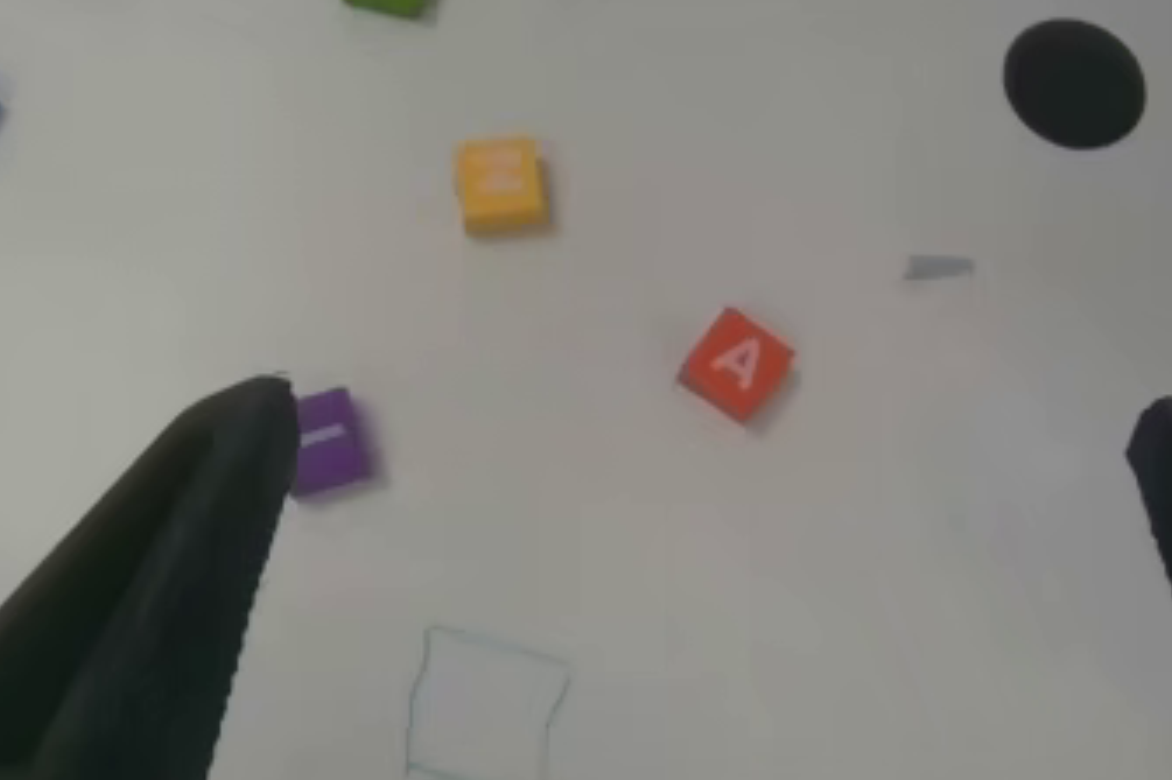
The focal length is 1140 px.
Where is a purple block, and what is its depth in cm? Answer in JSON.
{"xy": [334, 445], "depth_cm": 38.4}
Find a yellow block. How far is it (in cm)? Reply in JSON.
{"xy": [498, 166], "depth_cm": 41.1}
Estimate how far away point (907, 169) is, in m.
0.443
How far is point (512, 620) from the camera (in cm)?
39.1
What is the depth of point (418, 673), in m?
0.385
